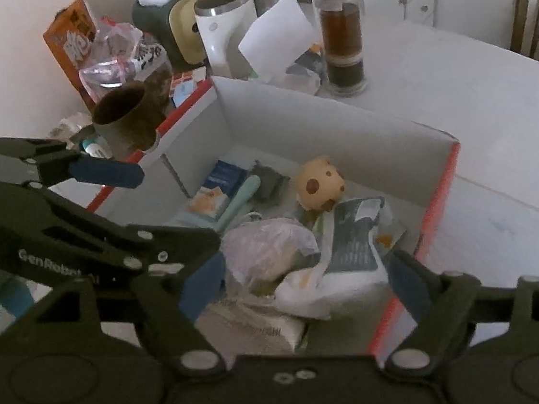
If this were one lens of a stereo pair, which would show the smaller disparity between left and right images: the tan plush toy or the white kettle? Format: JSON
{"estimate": "the white kettle"}

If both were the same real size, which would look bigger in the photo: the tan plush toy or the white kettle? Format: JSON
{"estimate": "the tan plush toy"}

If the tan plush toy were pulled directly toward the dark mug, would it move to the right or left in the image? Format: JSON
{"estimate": "left"}

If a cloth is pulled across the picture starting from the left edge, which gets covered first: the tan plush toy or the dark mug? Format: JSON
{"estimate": "the dark mug"}

